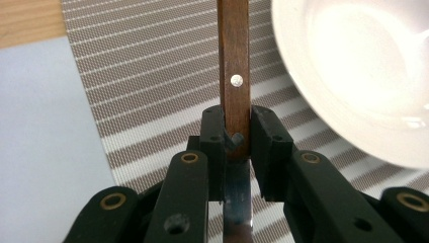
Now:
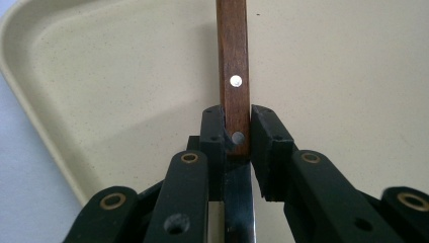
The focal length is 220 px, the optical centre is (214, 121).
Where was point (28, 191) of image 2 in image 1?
out of view
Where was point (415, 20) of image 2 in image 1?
out of view
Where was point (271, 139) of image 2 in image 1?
on the gripper
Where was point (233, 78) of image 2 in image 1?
moved
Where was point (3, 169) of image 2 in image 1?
out of view
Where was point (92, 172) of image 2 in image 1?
out of view
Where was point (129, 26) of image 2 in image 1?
out of view
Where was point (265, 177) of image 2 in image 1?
on the gripper
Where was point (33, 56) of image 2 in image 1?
out of view
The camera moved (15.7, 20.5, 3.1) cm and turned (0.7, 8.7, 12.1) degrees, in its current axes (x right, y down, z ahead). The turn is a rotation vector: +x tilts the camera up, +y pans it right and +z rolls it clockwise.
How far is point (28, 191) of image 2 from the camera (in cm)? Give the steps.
In image 1: out of view, so can't triangulate
Depth by eye ≈ 9.4 cm
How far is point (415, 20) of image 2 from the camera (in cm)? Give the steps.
In image 1: out of view, so can't triangulate
Depth by eye ≈ 20.8 cm
